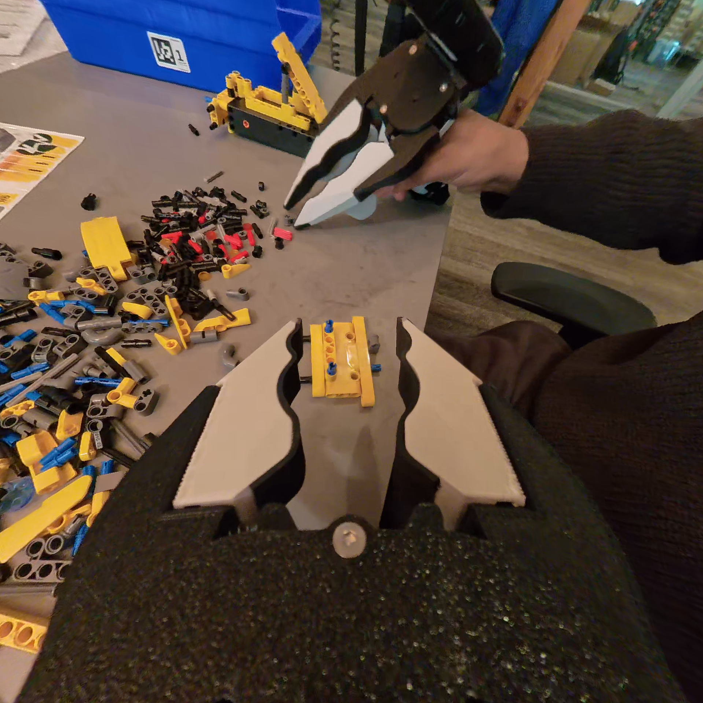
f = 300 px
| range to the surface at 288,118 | 316 mm |
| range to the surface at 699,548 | 149 mm |
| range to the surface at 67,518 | 138 mm |
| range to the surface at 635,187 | 250 mm |
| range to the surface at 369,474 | 174 mm |
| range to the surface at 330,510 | 161 mm |
